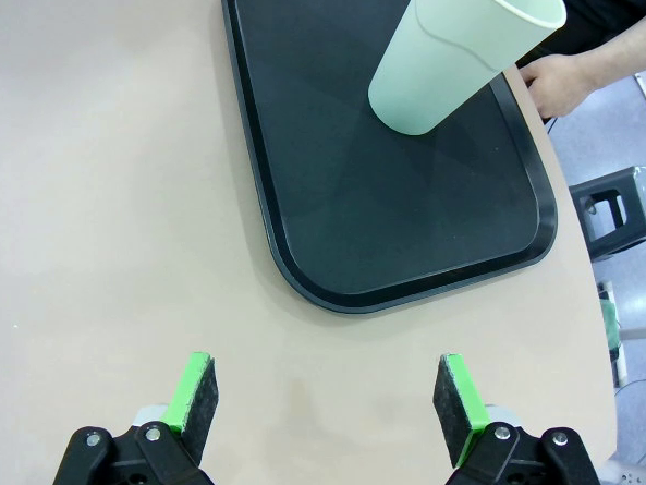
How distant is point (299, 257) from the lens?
27.3 centimetres

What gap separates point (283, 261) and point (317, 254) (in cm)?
2.8

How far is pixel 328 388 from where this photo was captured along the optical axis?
0.259m

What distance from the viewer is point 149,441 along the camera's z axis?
0.080 meters

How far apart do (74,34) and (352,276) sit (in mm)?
333

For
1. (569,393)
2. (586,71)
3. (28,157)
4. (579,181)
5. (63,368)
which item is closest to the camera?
(63,368)

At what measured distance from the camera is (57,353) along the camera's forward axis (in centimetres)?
22.1

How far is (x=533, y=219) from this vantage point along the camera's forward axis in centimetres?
33.0

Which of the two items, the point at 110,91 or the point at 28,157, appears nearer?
the point at 28,157

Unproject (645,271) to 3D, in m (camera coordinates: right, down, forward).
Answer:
(1.645, 0.139, 1.521)

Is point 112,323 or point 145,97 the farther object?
point 145,97

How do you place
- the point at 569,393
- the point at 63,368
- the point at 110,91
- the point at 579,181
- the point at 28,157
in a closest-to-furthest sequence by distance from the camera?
the point at 63,368 → the point at 28,157 → the point at 110,91 → the point at 569,393 → the point at 579,181

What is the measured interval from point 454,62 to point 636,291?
1944mm

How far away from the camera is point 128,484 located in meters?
0.079

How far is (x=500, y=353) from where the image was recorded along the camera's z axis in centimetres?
29.5

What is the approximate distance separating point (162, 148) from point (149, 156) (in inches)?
0.45

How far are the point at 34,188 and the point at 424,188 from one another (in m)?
0.309

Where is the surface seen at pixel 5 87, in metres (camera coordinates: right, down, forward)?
(-0.286, -0.142, 0.251)

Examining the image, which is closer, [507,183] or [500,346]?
[500,346]

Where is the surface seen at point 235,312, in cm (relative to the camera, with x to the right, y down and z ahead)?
(-5.9, 4.7, 25.8)

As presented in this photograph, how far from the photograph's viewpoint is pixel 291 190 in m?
0.283

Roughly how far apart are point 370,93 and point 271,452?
11.26 inches

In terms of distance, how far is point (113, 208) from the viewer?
25.4 cm
